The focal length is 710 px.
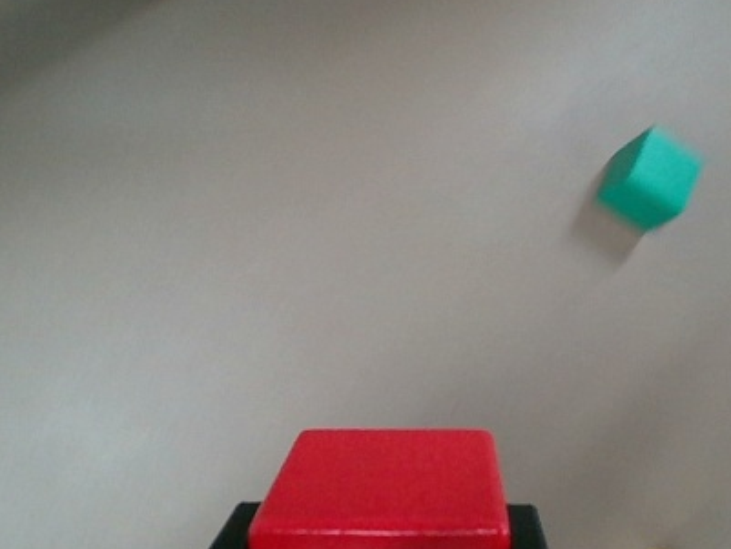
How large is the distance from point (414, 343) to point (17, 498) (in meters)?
0.24

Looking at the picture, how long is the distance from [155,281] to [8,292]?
0.08 meters

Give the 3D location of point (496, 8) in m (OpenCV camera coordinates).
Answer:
(0.104, -0.211, 0.552)

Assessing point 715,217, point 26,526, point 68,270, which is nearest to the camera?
point 26,526

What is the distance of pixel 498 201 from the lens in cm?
51.1

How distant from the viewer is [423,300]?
1.573 ft

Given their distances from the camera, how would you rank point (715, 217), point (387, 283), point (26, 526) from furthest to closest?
1. point (715, 217)
2. point (387, 283)
3. point (26, 526)

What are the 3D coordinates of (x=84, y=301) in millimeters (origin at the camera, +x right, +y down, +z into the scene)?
(-164, 16, 431)

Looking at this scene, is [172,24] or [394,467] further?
[172,24]

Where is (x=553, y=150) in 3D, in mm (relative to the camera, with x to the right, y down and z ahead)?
(145, -95, 532)

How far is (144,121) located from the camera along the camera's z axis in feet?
1.53

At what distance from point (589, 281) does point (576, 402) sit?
0.295 ft

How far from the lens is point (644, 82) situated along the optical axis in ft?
1.87

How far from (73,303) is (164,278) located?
2.08 inches

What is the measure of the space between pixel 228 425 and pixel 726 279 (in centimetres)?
39.5

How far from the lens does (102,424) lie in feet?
1.37

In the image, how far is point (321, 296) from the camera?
46.5 centimetres

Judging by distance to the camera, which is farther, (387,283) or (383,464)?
(387,283)

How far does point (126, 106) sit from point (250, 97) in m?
0.08

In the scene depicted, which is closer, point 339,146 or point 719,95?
point 339,146

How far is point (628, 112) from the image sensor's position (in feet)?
1.83

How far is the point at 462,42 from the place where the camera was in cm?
53.7

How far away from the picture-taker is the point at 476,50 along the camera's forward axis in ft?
1.76
